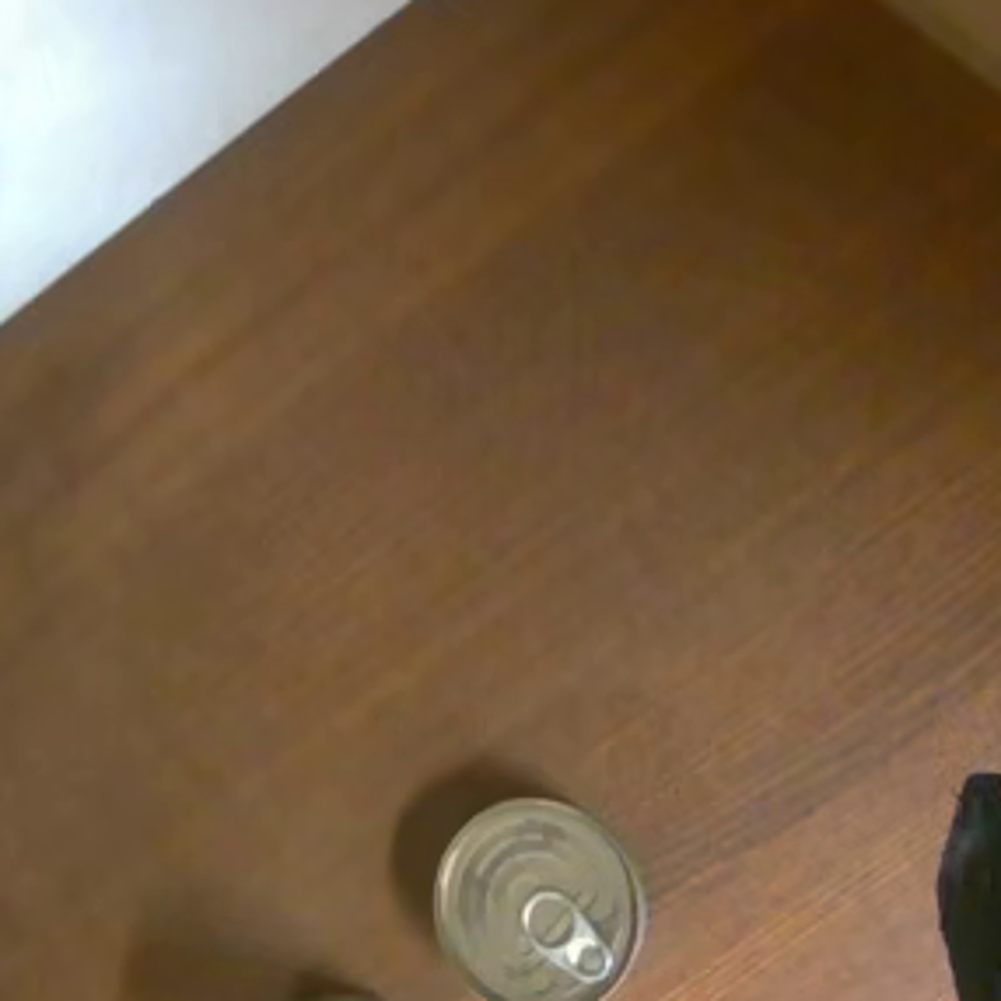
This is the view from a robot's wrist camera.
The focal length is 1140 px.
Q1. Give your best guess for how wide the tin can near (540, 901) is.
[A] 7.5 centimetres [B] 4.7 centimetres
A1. A

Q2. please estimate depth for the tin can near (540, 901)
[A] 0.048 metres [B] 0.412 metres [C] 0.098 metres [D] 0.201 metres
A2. B

